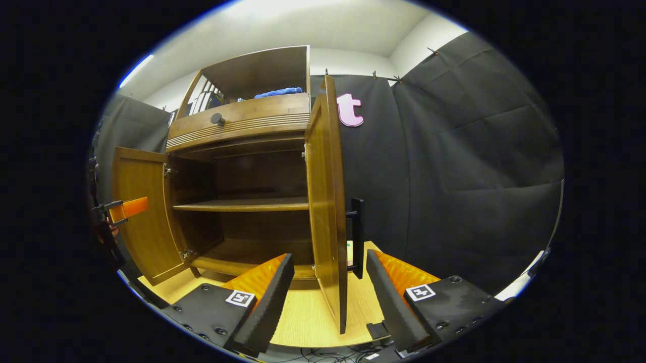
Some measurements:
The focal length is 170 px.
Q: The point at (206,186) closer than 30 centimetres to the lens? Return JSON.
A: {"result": false}
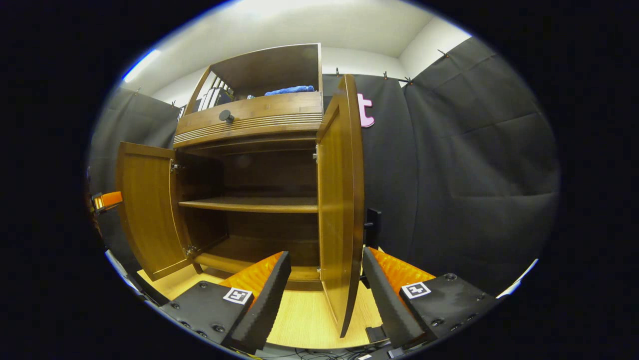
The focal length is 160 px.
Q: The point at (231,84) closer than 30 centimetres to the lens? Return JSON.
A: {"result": false}
